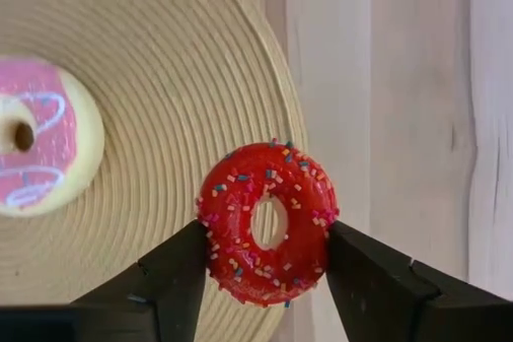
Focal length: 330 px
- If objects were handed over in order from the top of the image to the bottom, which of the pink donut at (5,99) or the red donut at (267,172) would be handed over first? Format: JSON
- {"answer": "the pink donut"}
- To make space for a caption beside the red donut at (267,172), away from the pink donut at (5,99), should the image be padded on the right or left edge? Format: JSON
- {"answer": "right"}
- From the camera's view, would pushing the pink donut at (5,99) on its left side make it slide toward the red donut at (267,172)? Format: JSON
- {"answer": "yes"}
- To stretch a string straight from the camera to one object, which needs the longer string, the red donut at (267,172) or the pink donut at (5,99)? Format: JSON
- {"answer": "the pink donut"}
